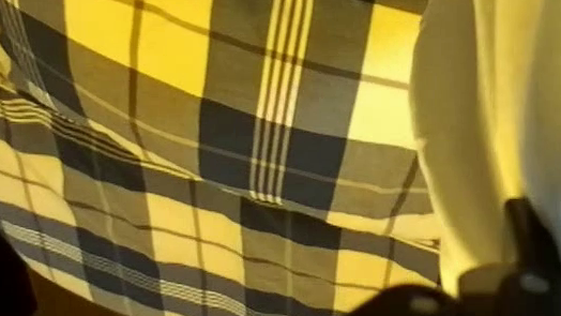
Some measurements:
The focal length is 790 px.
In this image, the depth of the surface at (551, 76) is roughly 13.1 centimeters.
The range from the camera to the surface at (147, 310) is 148.8 centimeters.
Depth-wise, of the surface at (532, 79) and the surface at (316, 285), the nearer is the surface at (532, 79).
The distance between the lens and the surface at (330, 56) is 77.8 centimeters.
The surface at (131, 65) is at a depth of 86.6 centimeters.
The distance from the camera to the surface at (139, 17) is 82.8 centimeters.
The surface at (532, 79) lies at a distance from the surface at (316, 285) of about 113.1 centimeters.
